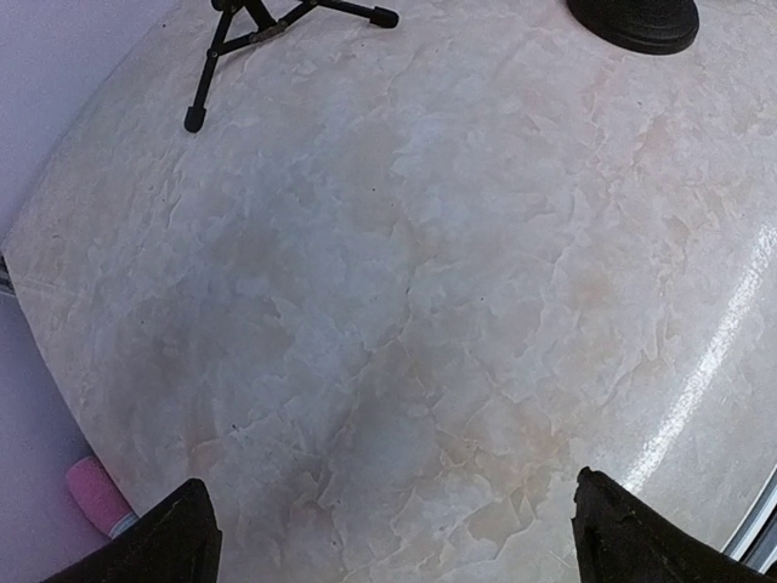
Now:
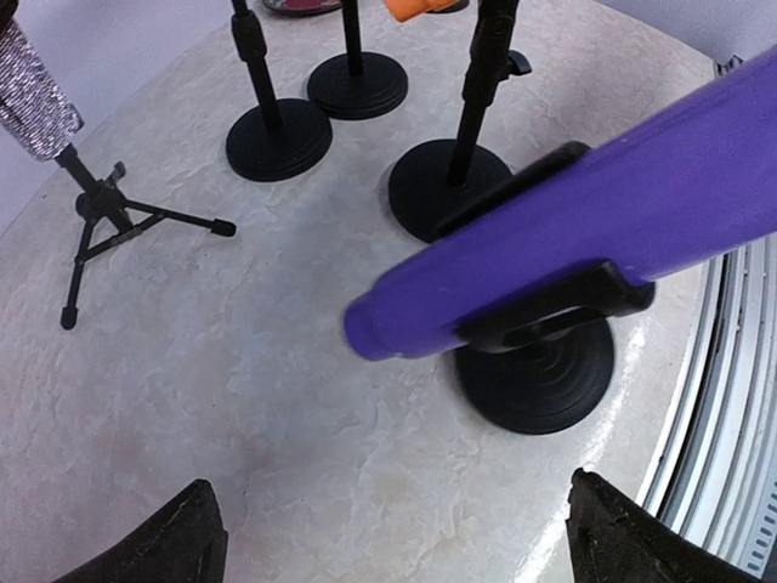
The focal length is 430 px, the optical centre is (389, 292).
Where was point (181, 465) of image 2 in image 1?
[326, 261]
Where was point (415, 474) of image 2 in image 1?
[617, 276]
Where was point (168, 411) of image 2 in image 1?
[314, 199]
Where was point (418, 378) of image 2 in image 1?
[617, 169]
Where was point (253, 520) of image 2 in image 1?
[415, 325]
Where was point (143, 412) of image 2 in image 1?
[282, 204]
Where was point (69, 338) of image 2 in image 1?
[193, 141]
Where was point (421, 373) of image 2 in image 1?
[620, 164]
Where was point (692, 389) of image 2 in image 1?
out of view
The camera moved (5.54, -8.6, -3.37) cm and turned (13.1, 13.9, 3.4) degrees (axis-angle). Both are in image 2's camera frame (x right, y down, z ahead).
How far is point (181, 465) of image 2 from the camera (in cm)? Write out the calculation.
Match in image 1: (326, 261)
Lens distortion: too large to triangulate
Estimated depth ≈ 27.7 cm
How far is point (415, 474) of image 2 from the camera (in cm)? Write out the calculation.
Match in image 1: (617, 276)
Lens distortion: too large to triangulate
Estimated depth ≈ 27.6 cm
